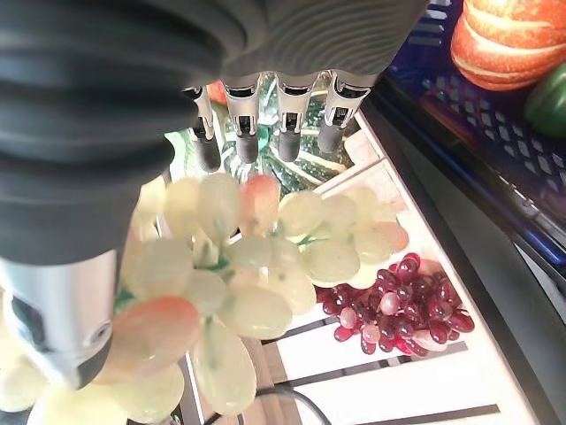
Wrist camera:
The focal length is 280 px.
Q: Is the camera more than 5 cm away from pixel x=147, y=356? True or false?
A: True.
